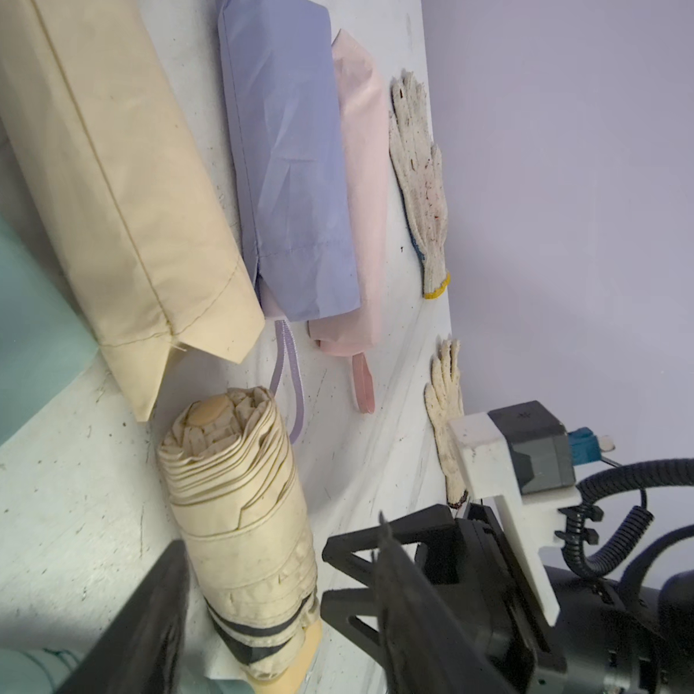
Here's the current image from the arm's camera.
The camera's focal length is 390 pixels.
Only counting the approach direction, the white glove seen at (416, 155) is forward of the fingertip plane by 15.7 inches.
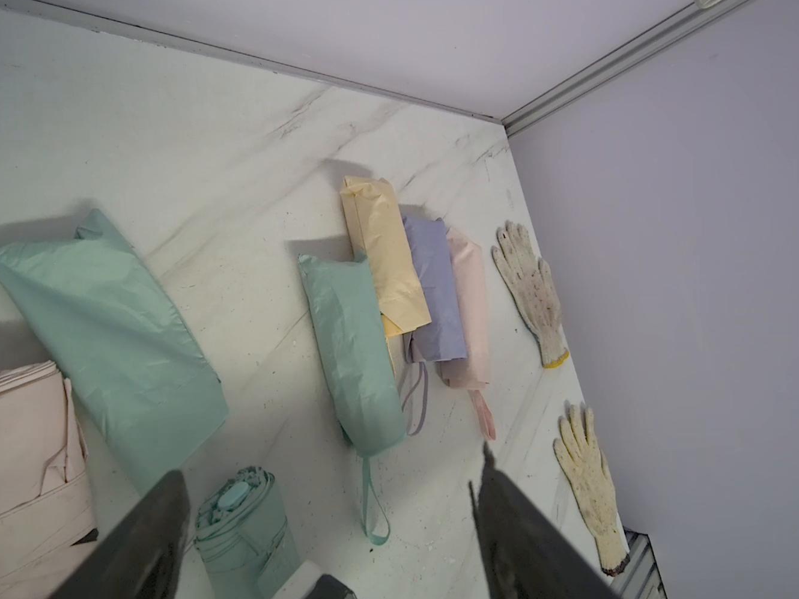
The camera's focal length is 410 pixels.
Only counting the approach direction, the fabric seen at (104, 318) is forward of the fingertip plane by 6.9 inches.
